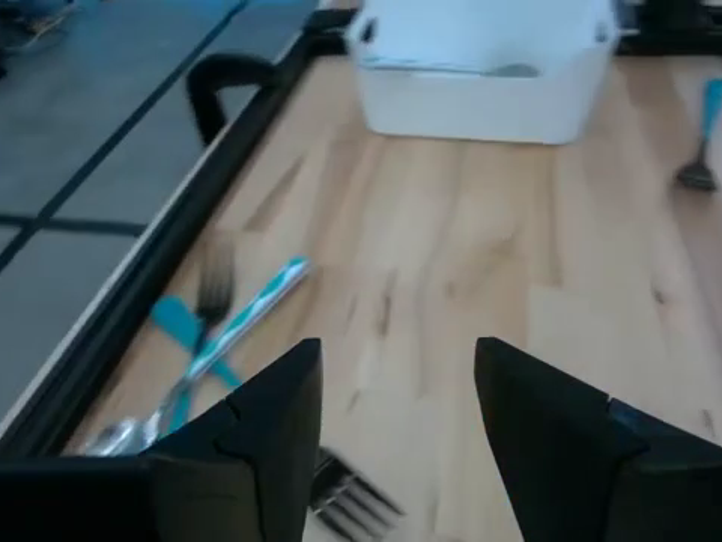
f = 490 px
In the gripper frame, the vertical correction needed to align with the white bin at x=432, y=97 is 0.06 m up.
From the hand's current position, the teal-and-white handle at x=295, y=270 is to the left.
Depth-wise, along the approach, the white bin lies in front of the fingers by 0.31 m.
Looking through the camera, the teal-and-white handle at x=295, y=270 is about 0.30 m away.
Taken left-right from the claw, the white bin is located 0.05 m to the right.
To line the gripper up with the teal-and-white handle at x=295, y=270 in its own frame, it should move 0.05 m to the left and 0.05 m down.
